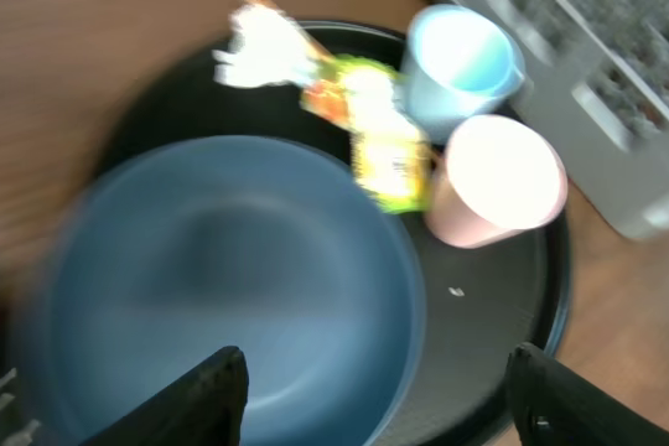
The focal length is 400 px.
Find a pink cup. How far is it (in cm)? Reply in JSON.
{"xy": [501, 181], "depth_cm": 25.3}
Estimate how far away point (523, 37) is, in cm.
33.9
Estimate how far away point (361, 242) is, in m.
0.278
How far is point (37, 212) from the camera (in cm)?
26.9
